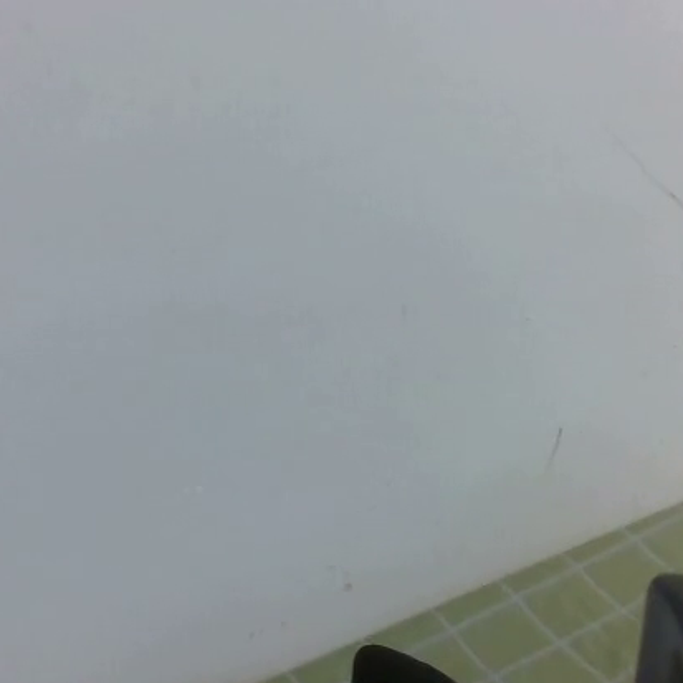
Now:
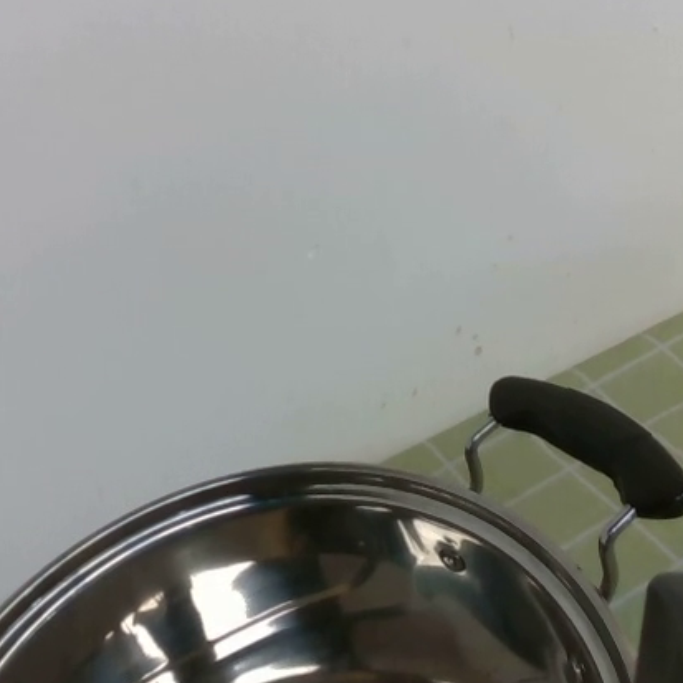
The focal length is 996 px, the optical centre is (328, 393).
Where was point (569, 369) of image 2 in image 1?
[431, 610]
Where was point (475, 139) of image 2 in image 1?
[360, 406]
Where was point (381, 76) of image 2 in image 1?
[281, 349]
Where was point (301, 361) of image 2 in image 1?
[178, 592]
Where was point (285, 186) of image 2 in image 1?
[182, 435]
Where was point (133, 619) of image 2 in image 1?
out of view
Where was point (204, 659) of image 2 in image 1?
out of view
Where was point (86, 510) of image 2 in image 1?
out of view
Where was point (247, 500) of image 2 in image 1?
out of view
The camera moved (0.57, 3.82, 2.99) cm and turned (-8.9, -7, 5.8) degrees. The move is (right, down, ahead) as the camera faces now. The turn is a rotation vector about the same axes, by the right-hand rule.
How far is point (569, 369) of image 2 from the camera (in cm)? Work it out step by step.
Same point in image 1: (431, 610)
Lens distortion: small
Corrected for the turn = (431, 610) rotated by (8.9, 7, -5.8) degrees = (567, 437)
Shift in y = 437 − 369 = 68 px
Pixels from centre = 437 − 393 = 44 px
Depth = (focal length × move down − pixels from centre × move ahead) / shift = (996 × 3.82 − 44 × 2.99) / 68 = (3804.72 − 131.56) / 68 = 3673.16 / 68 = 54.0 cm
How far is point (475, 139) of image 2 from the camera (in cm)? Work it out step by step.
Same point in image 1: (360, 406)
Lens distortion: small
Corrected for the turn = (360, 406) rotated by (8.9, 7, -5.8) degrees = (477, 240)
Shift in y = 240 − 139 = 101 px
Pixels from centre = 240 − 393 = -153 px
Depth = (focal length × move down − pixels from centre × move ahead) / shift = (996 × 3.82 − (-153) × 2.99) / 101 = (3804.72 − (-457.47)) / 101 = 4262.19 / 101 = 42.2 cm
